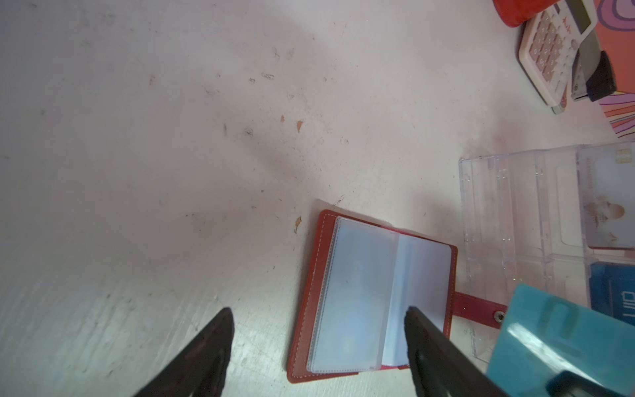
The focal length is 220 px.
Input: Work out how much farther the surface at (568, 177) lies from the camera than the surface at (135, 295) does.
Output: 4.2in.
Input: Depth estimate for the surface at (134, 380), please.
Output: 4.3in.
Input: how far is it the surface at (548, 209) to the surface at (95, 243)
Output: 14.0in.
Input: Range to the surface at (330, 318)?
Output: 6.2in.
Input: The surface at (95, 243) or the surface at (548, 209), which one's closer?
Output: The surface at (95, 243).
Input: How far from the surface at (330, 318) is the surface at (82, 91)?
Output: 7.2in.
